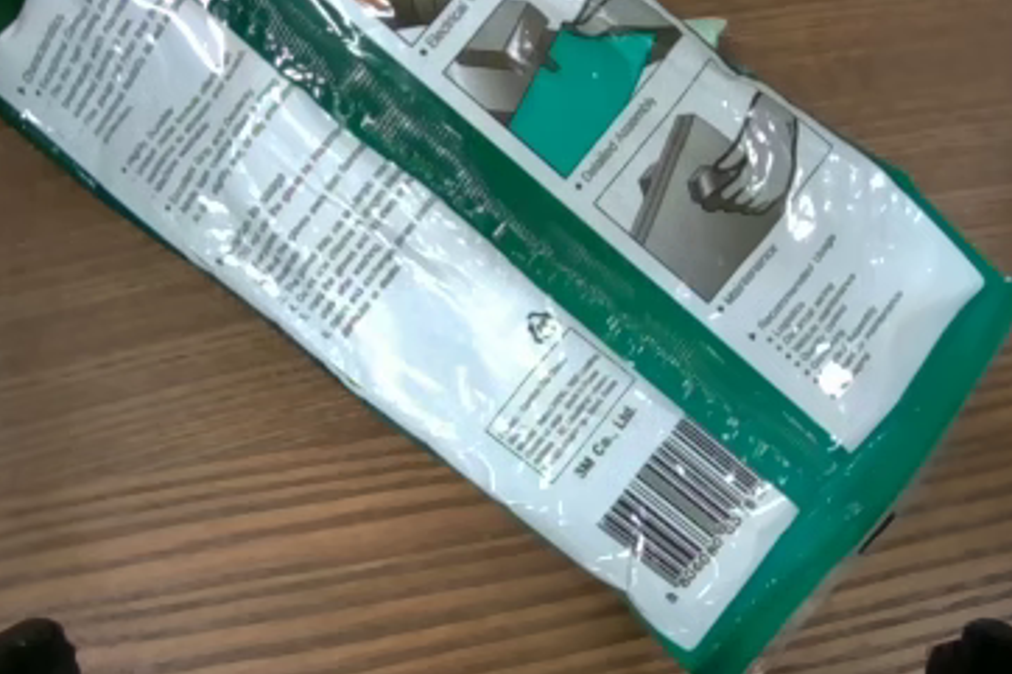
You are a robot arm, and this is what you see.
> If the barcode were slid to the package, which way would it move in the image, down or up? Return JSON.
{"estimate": "up"}
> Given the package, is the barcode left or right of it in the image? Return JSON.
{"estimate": "right"}
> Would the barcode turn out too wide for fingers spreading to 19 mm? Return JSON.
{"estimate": true}
